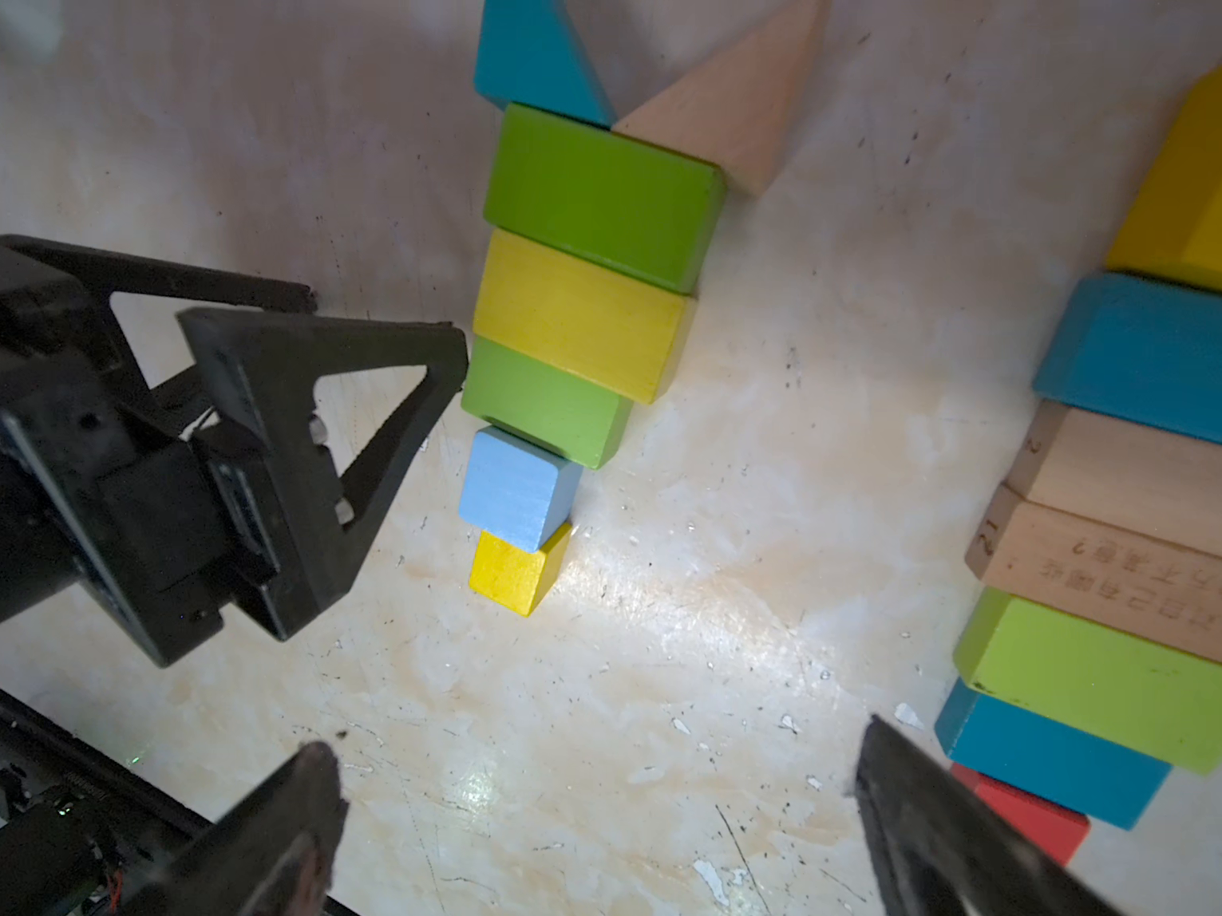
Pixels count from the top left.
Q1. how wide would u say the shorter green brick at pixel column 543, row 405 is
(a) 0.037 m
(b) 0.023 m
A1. (b)

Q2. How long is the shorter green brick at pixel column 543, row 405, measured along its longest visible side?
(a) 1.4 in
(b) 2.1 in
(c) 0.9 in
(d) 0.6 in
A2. (b)

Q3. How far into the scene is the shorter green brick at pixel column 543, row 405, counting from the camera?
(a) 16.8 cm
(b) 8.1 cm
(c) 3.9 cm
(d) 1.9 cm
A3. (a)

